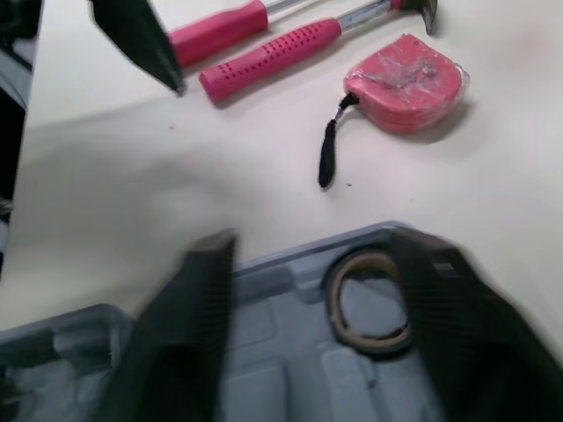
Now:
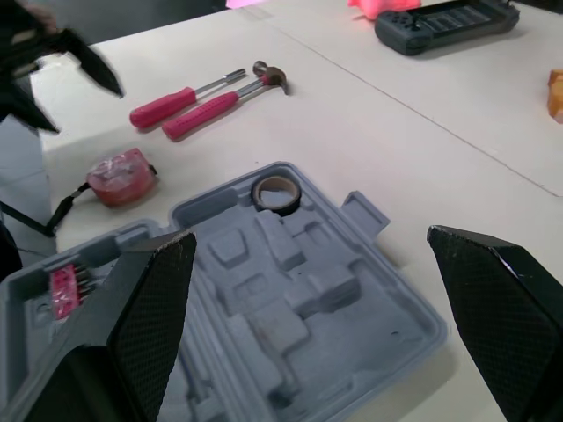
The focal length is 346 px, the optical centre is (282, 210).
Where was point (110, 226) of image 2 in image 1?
[79, 266]
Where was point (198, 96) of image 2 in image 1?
[271, 18]
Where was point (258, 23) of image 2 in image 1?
out of view
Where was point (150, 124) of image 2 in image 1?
[185, 66]
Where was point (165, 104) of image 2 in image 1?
[213, 31]
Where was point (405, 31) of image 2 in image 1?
out of view
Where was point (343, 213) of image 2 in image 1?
out of view
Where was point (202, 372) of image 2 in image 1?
out of view
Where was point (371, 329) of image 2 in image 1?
out of view
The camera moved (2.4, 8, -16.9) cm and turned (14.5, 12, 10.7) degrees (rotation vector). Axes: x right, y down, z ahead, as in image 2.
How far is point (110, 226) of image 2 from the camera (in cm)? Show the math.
Same point in image 1: (79, 266)
Lens distortion: small
Corrected for the turn = (79, 266) rotated by (-14.5, -12, -10.7) degrees = (-35, 438)
Disparity in y = 438 - 226 = 212 px
Pixels from centre = 438 - 210 = 228 px
Depth = (focal length × move down - pixels from centre × move ahead) / disparity = (346 × 8 - 228 × (-16.9)) / 212 = (2768 - (-3853.2)) / 212 = 6621.2 / 212 = 31.2 cm
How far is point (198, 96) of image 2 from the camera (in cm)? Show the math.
Same point in image 1: (271, 18)
Lens distortion: small
Corrected for the turn = (271, 18) rotated by (-14.5, -12, -10.7) degrees = (176, 127)
Disparity in y = 127 - 96 = 31 px
Pixels from centre = 127 - 210 = -83 px
Depth = (focal length × move down - pixels from centre × move ahead) / disparity = (346 × 8 - (-83) × (-16.9)) / 31 = (2768 - 1402.7) / 31 = 1365.3 / 31 = 44.0 cm
